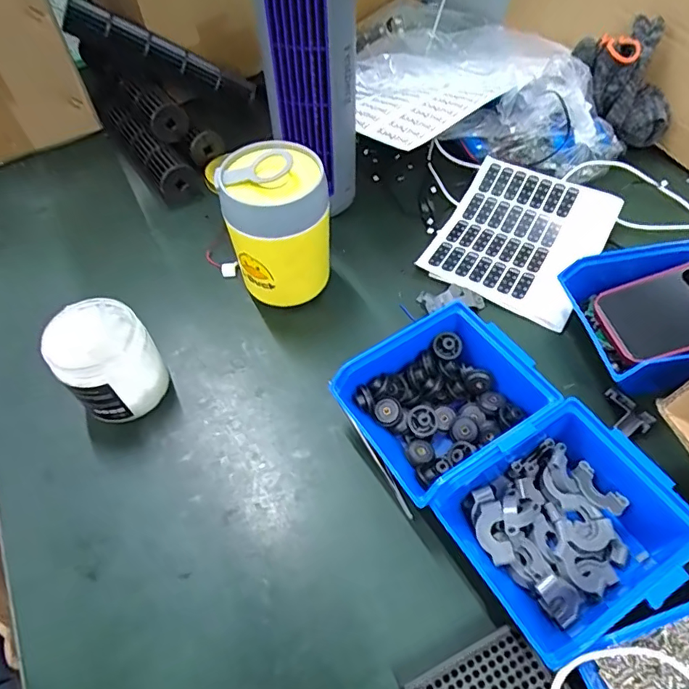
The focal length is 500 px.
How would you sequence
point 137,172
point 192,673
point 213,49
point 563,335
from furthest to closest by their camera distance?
point 213,49, point 137,172, point 563,335, point 192,673

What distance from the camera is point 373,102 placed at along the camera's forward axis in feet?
1.99

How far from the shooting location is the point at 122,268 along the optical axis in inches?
22.94

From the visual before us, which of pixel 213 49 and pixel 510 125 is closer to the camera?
pixel 510 125

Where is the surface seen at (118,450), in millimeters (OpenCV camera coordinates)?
(-190, 89, 424)

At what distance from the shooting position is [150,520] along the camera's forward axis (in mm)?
384

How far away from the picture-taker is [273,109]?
501 millimetres

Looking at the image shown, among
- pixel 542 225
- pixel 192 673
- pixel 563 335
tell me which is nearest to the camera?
pixel 192 673

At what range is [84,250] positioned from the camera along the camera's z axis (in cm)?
60.6

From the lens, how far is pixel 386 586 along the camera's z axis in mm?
354

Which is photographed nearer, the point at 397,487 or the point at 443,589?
the point at 443,589

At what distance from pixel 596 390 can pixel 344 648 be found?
0.29 metres

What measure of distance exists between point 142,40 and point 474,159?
438 millimetres

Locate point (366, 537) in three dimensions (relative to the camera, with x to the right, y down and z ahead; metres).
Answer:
(0.017, 0.144, 0.375)

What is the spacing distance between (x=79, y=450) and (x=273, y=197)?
10.52 inches

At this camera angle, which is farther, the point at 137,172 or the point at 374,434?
the point at 137,172

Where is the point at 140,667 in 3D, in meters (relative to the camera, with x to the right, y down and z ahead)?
(-0.134, 0.212, 0.331)

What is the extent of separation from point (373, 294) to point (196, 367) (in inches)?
7.45

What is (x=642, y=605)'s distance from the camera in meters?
0.28

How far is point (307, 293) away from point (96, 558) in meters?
0.28

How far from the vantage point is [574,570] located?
339 millimetres

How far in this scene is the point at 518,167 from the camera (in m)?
0.59

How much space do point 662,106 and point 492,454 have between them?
0.52 metres
